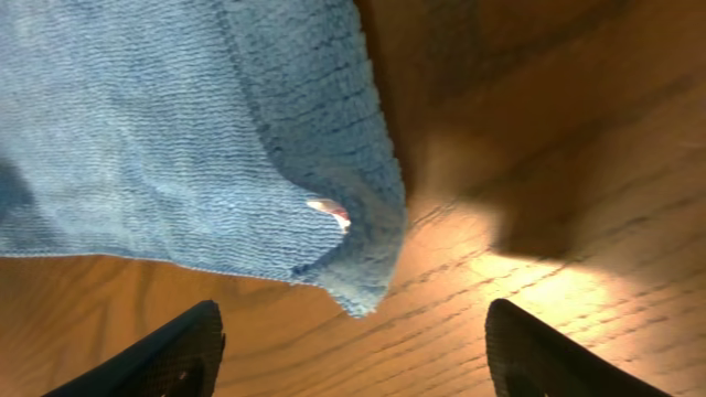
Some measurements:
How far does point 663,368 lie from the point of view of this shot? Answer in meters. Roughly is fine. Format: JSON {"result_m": 0.10}
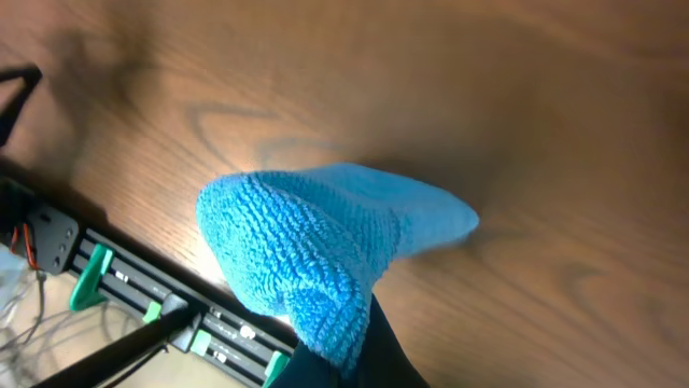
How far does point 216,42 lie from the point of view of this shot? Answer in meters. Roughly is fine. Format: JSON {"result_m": 0.39}
